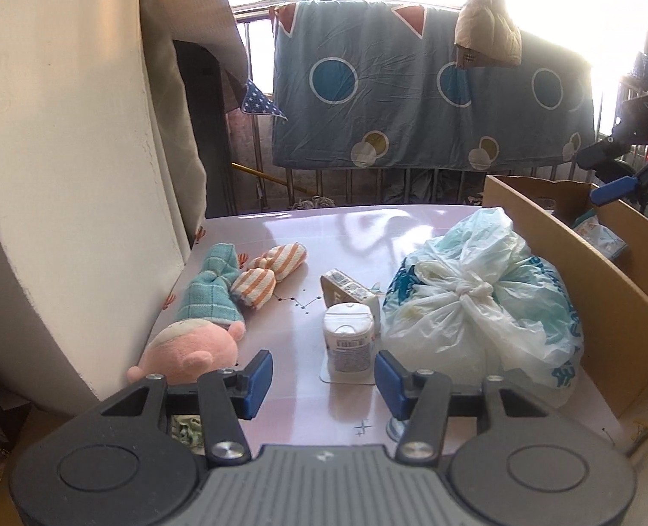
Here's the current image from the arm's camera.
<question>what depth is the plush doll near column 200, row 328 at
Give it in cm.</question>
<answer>27.0 cm</answer>
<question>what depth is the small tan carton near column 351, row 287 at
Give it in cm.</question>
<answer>32.0 cm</answer>
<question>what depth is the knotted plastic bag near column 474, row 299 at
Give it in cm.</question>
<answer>24.9 cm</answer>
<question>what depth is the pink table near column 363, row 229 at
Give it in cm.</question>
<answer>53.2 cm</answer>
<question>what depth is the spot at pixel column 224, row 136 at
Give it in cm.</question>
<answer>81.6 cm</answer>
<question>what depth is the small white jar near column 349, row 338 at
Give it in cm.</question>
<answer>25.9 cm</answer>
